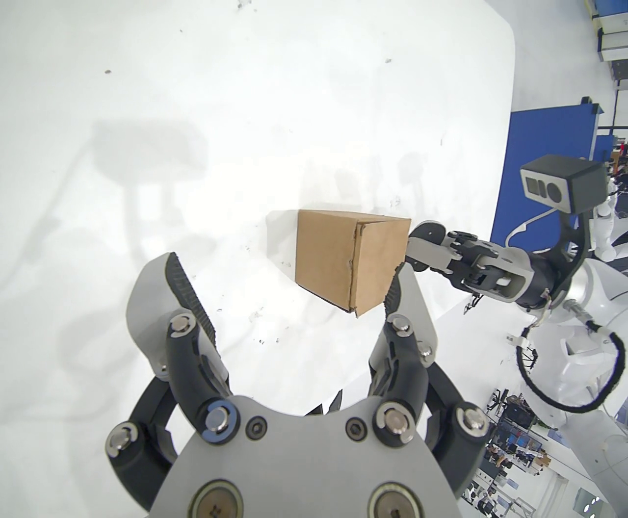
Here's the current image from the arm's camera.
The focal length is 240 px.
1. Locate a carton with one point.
(344, 259)
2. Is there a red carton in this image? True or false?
false
